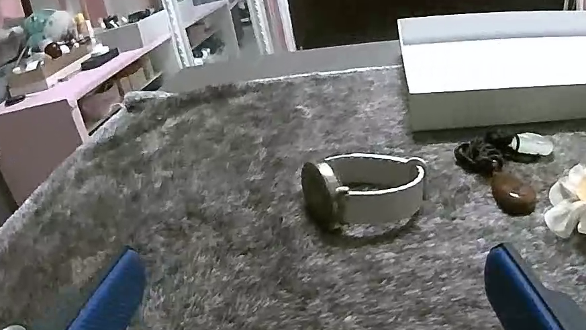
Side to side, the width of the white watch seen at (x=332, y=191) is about 7.5 cm.
